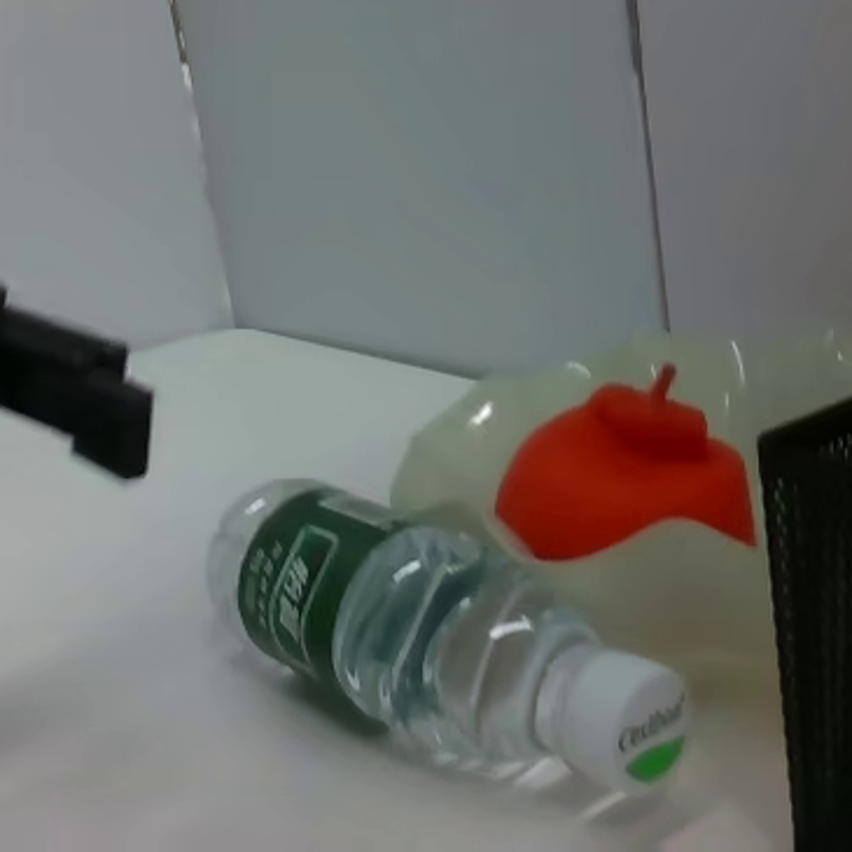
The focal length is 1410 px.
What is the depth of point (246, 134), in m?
0.909
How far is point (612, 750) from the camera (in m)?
0.338
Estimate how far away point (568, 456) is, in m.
0.477
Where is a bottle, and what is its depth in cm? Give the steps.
Location: (418, 629)
Edge pixels: (389, 738), (503, 552)
Span in pixels = √((503 - 389)² + (738 - 552)²) = 218 px
Real span ≈ 6.1 cm
Distance = focal length × real span / span in pixels = 1410 × 6.1 / 218 = 39.5 cm
